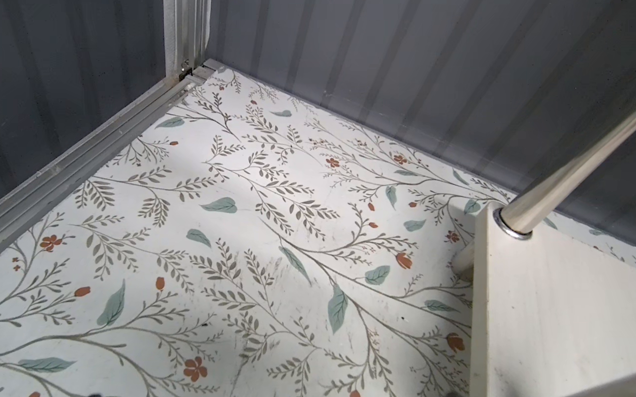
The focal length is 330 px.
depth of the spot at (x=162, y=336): 20.4 cm
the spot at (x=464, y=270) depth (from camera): 32.4 cm
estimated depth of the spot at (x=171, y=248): 24.9 cm
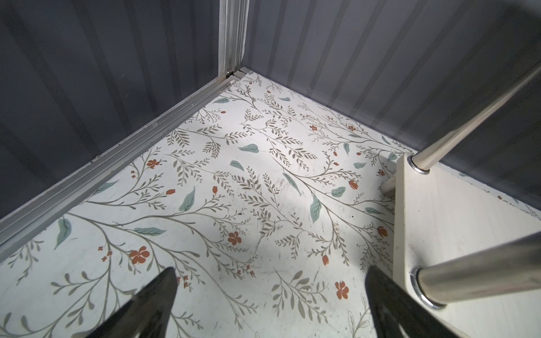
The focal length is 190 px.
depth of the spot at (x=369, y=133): 40.5 cm
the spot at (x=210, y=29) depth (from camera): 38.9 cm
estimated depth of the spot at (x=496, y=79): 32.4 cm
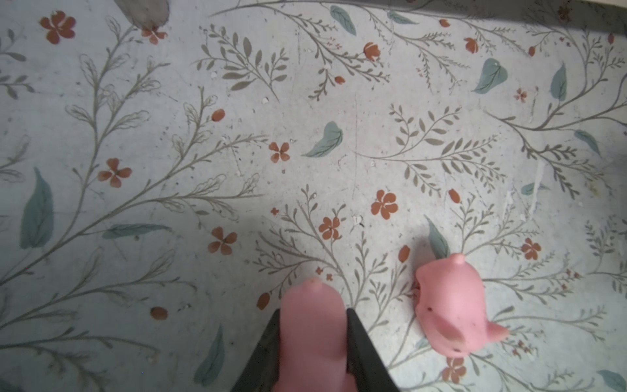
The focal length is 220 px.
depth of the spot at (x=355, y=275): 12.4 cm
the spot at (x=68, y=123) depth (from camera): 11.0 cm
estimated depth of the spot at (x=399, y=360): 12.2 cm
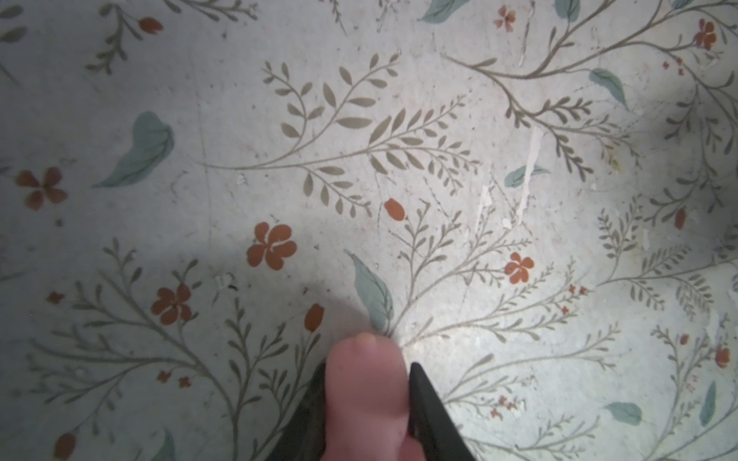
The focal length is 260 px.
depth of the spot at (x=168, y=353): 8.7 cm
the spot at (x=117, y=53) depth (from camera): 8.2 cm
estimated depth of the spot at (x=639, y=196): 13.0 cm
